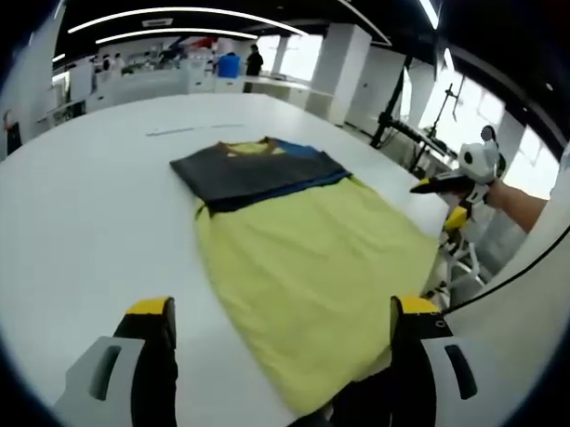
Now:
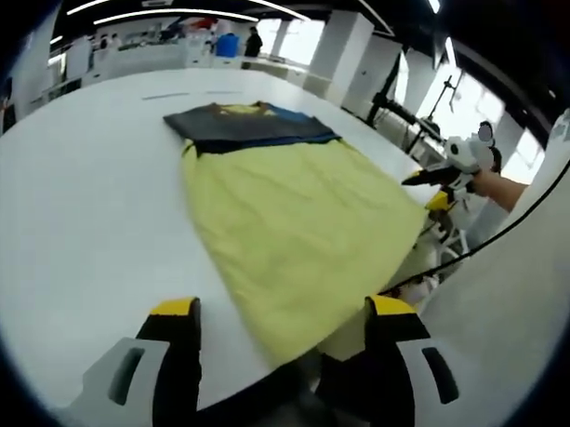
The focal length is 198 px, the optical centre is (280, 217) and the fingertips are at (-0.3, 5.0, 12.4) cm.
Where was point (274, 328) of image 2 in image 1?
[296, 388]
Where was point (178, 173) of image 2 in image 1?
[192, 237]
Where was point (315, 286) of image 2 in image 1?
[332, 347]
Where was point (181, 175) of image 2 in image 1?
[196, 241]
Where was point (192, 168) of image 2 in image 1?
[206, 234]
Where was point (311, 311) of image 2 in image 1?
[328, 369]
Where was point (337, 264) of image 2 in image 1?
[349, 323]
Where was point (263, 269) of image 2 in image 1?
[284, 338]
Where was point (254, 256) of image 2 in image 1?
[274, 325]
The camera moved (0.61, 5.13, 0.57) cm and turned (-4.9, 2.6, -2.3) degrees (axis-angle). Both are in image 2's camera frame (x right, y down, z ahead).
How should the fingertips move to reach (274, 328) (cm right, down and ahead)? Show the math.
In image 1: (296, 388)
Lens distortion: too large to triangulate
Estimated depth ≈ 12.2 cm
Right of the camera ≈ -0.4 cm
Down from the camera ≈ 7.7 cm
From the fingertips = (right, down, depth) - fingertips = (-0.4, 7.7, 12.2) - (-0.3, 5.0, 12.4) = (-0.1, 2.7, -0.2) cm
Would the fingertips close on that exact spot? no
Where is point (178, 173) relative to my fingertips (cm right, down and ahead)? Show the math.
In image 1: (192, 237)
Lens distortion: too large to triangulate
Estimated depth ≈ 20.4 cm
Right of the camera ≈ -11.9 cm
Down from the camera ≈ -5.1 cm
From the fingertips = (right, down, depth) - fingertips = (-11.9, -5.1, 20.4) - (-0.3, 5.0, 12.4) = (-11.6, -10.1, 8.0) cm
Would the fingertips close on that exact spot? no
